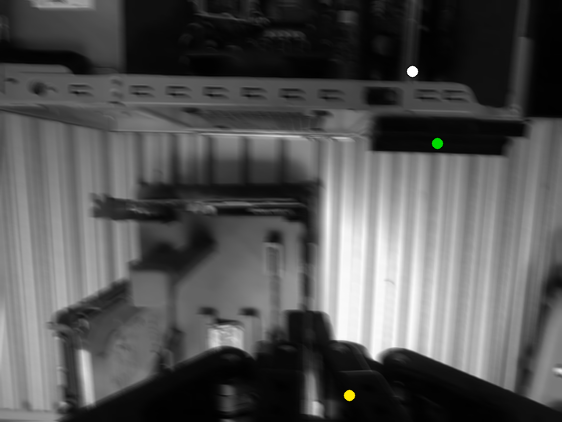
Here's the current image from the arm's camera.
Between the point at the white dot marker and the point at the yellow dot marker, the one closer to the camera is the point at the yellow dot marker.
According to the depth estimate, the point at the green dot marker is 0.22 metres from the camera.
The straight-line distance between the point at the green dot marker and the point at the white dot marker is 0.14 metres.
